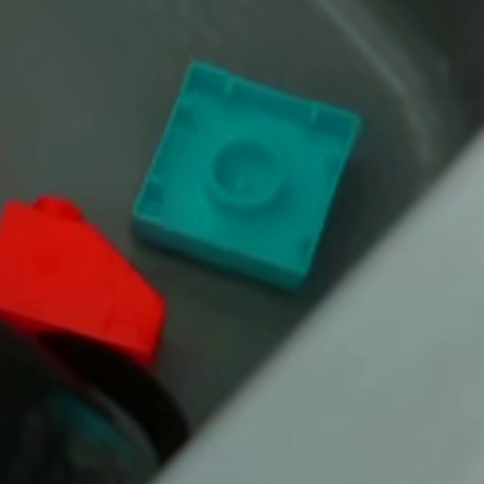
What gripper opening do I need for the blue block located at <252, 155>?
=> 3.2 cm
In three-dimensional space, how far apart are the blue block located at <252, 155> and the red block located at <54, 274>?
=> 4.4 cm
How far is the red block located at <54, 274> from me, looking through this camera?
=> 20.1 cm
